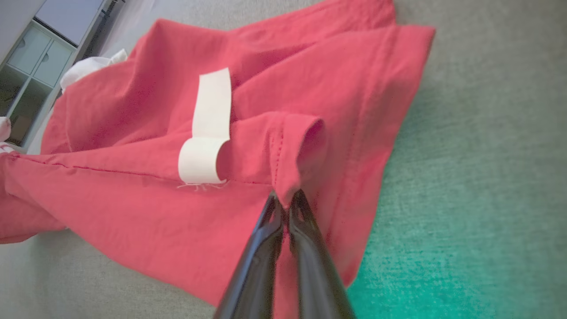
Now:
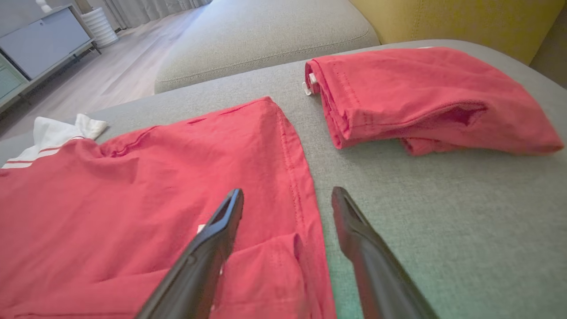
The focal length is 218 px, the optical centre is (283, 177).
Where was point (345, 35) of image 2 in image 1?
out of view
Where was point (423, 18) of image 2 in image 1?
out of view
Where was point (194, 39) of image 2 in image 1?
out of view
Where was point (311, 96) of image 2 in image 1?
out of view
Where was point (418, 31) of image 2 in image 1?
out of view
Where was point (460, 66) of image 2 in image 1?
out of view
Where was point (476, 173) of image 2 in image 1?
out of view
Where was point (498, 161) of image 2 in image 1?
out of view
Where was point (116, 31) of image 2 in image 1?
out of view
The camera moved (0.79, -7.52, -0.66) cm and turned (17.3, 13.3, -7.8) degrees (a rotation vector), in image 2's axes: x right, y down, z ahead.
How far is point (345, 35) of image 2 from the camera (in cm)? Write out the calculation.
In image 1: out of view, so can't triangulate
Depth ≈ 45.5 cm
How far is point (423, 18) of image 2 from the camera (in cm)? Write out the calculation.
In image 1: out of view, so can't triangulate
Depth ≈ 38.9 cm
